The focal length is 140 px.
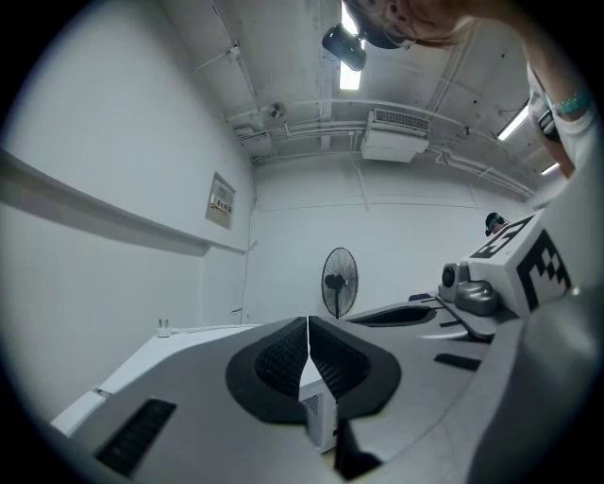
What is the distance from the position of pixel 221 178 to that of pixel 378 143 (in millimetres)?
2127

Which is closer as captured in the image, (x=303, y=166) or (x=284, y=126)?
(x=284, y=126)

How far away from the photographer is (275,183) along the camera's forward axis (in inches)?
86.46

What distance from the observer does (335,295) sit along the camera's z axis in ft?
5.10

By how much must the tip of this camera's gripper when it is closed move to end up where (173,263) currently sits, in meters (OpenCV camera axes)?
(-1.099, 0.104, 0.822)

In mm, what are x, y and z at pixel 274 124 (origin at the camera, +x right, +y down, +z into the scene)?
(-428, -1694, 1637)

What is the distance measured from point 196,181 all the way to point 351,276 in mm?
1841

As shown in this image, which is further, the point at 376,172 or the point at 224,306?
the point at 376,172

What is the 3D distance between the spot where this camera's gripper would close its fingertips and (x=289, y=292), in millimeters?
1816

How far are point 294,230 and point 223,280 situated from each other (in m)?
1.13

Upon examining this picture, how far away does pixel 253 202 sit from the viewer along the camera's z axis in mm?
2164

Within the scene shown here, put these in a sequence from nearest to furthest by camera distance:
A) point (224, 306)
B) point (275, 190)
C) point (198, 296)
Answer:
point (198, 296) → point (224, 306) → point (275, 190)

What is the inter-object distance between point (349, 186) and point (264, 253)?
1622mm

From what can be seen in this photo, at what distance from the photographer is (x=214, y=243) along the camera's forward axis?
1.36 metres

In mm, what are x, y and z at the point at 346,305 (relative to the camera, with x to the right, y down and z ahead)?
(482, 702, 1518)

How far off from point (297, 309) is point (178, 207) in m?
1.69

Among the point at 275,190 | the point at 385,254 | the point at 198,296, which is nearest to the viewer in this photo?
the point at 198,296

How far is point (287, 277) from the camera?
186.4cm

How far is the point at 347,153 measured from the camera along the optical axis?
2.11 m

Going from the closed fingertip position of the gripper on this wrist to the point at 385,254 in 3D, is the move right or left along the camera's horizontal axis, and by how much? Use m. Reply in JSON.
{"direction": "right", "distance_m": 1.106}

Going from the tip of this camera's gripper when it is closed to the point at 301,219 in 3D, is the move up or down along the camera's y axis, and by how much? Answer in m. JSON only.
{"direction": "up", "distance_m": 0.407}

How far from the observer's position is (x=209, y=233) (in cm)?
124.5

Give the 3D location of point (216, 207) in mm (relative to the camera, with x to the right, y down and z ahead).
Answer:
(-958, -402, 1385)

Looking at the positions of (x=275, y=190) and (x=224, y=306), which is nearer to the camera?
(x=224, y=306)

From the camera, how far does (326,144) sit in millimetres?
2059

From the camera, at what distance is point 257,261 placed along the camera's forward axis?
194.7 centimetres

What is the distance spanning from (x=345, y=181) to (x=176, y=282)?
8.029 feet
